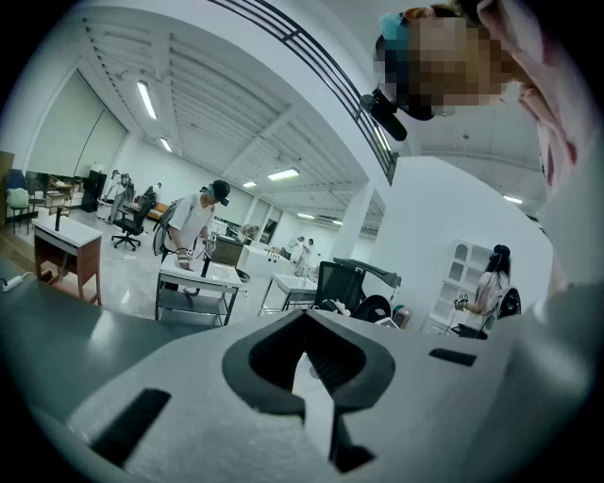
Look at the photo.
Compare the depth of the spot at [181, 292] and the spot at [340, 136]. Which is farther?
the spot at [340, 136]

Could you check which is nearer to the camera, the spot at [202, 174] or the spot at [377, 305]?
the spot at [377, 305]

Who's farther from the camera here, the spot at [212, 322] or the spot at [177, 180]?
the spot at [177, 180]

Depth of the spot at [393, 285] from the viewer? Use m.
1.20 m

Could you work out the distance between the spot at [177, 180] and the spot at [393, 285]? Use m.
6.02 m

Roughly how far is the spot at [340, 136] from the spot at [181, 292] in the actual scene? Use m.
2.44 m

